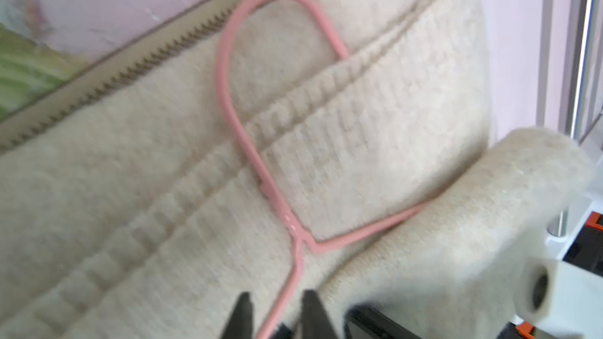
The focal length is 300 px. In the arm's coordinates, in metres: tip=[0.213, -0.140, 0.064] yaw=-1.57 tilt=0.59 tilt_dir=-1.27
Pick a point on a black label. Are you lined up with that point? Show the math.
Black label: pixel (282, 338)
Spot straight below the gripper: (242, 258)
Offset right in the picture ~ 0.018 m
Offset up in the picture ~ -0.048 m
Picture right, in the arm's axes = (cos(yaw), sin(yaw)) = (cos(-1.57), sin(-1.57)) = (0.001, -1.000)
Picture up, in the arm's axes = (-sin(yaw), cos(yaw)) = (1.000, 0.001)
Move = offset right * picture right + offset up * picture up = 0.018 * (0.001, -1.000) + (-0.048) * (1.000, 0.001) = (-0.048, -0.018) m
Target = tip + move = (0.213, -0.140) + (-0.048, -0.018) = (0.165, -0.158) m
Length of the move = sqrt((-0.048)**2 + (-0.018)**2) = 0.051 m
Lined up (within 0.02 m)? 0.051 >= 0.02, so no
